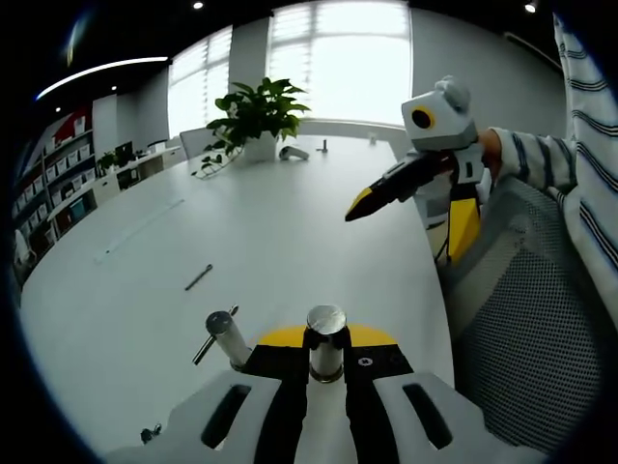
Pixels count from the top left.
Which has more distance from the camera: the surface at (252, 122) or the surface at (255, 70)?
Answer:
the surface at (255, 70)
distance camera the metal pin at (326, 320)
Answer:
9.9 centimeters
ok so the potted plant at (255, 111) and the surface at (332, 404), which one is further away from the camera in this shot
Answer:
the potted plant at (255, 111)
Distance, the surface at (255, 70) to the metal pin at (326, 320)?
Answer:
298.3 centimeters
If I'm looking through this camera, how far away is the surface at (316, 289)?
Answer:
22.4 centimeters
